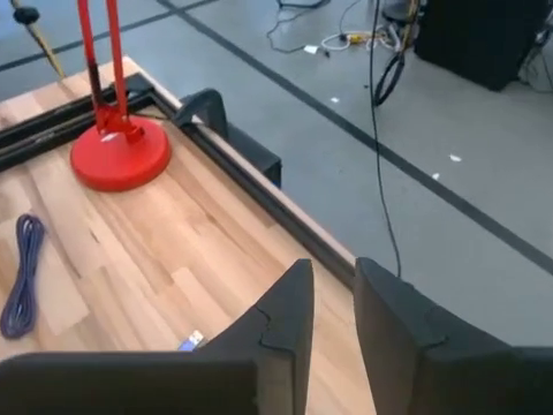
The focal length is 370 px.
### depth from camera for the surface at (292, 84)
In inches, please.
85.4 in.

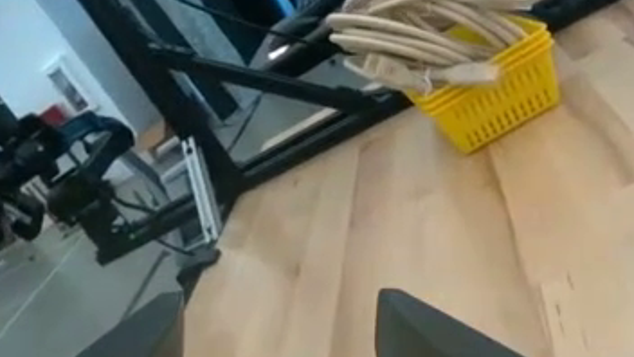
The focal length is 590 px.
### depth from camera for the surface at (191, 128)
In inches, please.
30.8 in.

